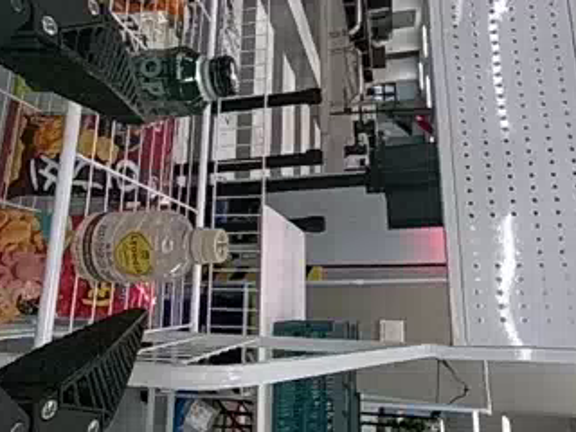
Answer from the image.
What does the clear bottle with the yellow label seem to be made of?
Clear plastic
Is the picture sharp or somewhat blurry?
Somewhat blurry and grainy
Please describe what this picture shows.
A sideways view shows black gripper fingers near two bottles and colourful snack bags on white wire shelving, with a white perforated panel and a cluttered room beyond.
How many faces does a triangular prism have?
Five
I'm wondering how far the snack bags seen at <45, 162> is from the surface at <494, 94>. Measure in meters.
About 0.616 m.
